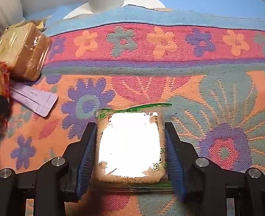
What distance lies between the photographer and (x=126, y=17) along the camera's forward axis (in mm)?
163

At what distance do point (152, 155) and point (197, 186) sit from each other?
38 mm

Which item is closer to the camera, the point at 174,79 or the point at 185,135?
the point at 185,135

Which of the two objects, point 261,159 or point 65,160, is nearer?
point 65,160

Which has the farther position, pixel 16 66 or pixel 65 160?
pixel 16 66

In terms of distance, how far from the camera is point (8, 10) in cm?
24.2

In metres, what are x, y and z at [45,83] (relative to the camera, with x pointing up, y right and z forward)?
(0.024, -0.090, 0.173)

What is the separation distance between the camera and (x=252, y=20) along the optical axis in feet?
0.527

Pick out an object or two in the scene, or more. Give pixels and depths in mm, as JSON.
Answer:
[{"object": "green-edged cracker packet", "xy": [129, 149], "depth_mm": 106}]

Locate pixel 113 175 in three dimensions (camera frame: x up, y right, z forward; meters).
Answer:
(-0.040, -0.011, 0.101)

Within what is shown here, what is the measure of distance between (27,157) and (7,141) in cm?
3.6

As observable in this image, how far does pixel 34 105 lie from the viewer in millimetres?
159

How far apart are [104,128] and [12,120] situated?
0.116m

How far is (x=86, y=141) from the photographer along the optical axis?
0.097 m

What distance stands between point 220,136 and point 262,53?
0.324 ft

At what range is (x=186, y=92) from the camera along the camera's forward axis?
14.0cm

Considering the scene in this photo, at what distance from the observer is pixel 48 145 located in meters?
0.140

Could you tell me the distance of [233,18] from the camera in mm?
163
